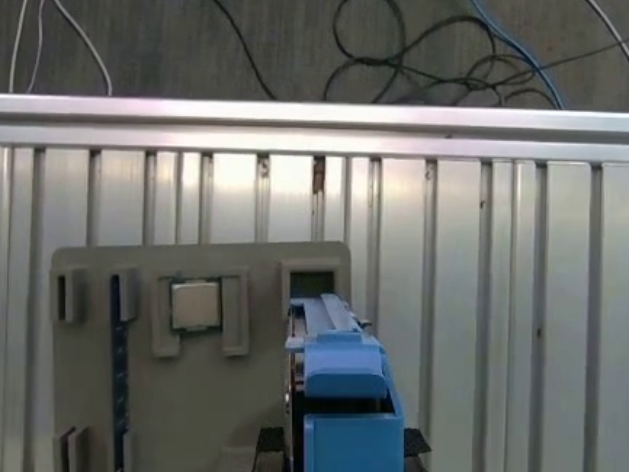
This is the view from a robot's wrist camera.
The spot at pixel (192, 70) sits 126 cm from the camera.
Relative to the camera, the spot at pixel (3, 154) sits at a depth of 40 cm.
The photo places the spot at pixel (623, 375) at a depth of 42 cm.
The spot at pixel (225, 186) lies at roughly 41 cm from the camera.
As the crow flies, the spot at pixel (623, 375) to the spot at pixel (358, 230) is 22 cm.
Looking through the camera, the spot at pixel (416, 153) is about 41 cm away.
